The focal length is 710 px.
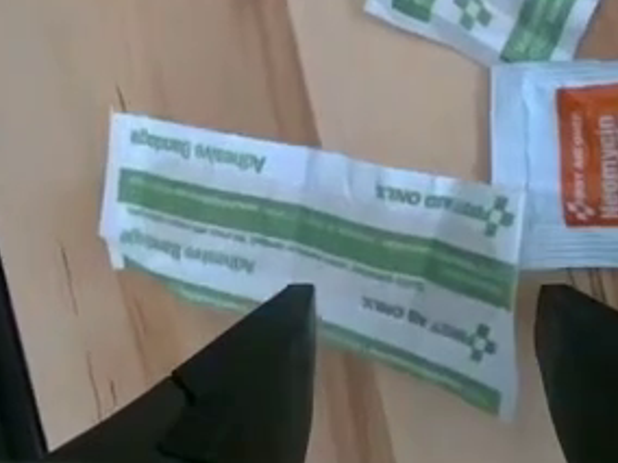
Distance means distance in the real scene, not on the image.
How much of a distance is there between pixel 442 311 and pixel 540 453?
2.7cm

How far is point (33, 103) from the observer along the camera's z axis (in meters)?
0.16

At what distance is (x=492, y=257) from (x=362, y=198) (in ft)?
0.08

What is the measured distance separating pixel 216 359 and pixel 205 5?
0.252 feet

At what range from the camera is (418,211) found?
0.12 metres

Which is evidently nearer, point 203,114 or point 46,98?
point 203,114

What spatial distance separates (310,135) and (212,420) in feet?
0.22

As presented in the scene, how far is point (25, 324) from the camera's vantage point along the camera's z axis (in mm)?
174

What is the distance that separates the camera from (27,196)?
16.6 cm

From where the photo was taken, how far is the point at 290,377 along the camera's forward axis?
0.09 m

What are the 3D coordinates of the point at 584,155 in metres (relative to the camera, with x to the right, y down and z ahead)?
(0.040, -0.011, 0.099)

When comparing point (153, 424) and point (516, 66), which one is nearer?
point (153, 424)

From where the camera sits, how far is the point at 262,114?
0.13 metres

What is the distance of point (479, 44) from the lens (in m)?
0.10

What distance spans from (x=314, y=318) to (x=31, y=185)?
0.304 feet

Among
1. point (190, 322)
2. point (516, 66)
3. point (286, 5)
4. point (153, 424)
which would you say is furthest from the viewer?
point (190, 322)

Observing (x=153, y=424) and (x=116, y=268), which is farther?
(x=116, y=268)

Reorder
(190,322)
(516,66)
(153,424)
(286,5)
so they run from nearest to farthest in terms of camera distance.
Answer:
1. (153,424)
2. (516,66)
3. (286,5)
4. (190,322)

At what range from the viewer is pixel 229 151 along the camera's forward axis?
13.2cm

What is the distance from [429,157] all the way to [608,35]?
3.3cm

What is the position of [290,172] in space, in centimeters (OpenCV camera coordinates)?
(-0.3, -1.1, 12.7)

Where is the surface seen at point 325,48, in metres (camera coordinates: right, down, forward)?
(0.003, -0.031, 0.120)

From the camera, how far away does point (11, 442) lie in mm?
183
